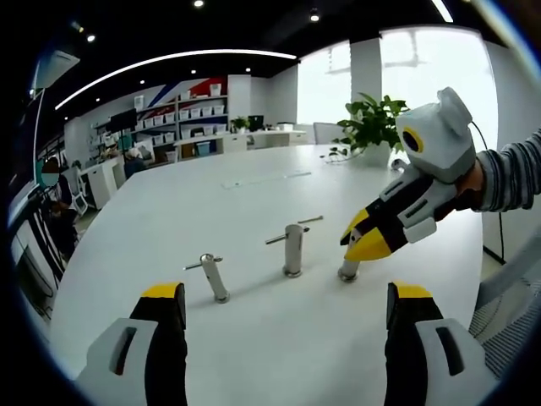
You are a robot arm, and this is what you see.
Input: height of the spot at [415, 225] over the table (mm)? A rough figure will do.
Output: 100 mm
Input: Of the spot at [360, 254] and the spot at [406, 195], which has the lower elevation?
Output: The spot at [360, 254]
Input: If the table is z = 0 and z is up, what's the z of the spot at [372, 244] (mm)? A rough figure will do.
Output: 70 mm
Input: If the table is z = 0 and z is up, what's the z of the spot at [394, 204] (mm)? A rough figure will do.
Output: 97 mm
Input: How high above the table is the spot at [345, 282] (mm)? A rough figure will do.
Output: 0 mm
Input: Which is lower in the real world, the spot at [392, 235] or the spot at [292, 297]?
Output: The spot at [292, 297]
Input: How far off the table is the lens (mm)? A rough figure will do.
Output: 171 mm
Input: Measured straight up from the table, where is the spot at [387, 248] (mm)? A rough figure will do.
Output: 70 mm
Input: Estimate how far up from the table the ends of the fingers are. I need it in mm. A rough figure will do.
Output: 66 mm
